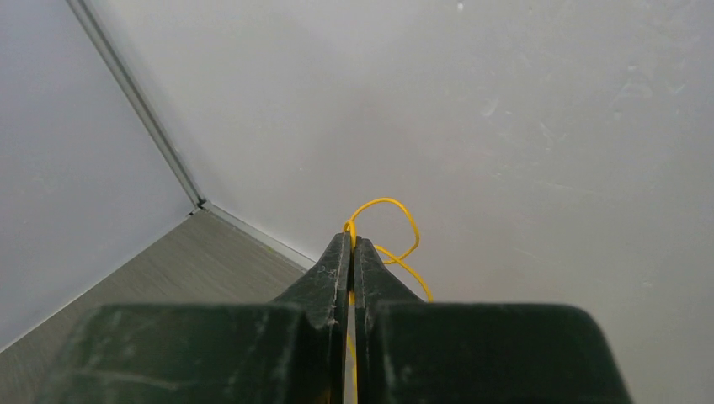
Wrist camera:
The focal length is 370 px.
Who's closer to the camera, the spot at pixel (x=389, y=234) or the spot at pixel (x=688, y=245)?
the spot at pixel (x=688, y=245)
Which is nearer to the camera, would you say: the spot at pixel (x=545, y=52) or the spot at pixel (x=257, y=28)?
the spot at pixel (x=545, y=52)
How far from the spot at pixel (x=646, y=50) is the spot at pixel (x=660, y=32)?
approx. 0.010 m
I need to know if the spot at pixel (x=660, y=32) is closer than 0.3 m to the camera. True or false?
true
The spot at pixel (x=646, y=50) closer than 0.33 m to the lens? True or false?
true
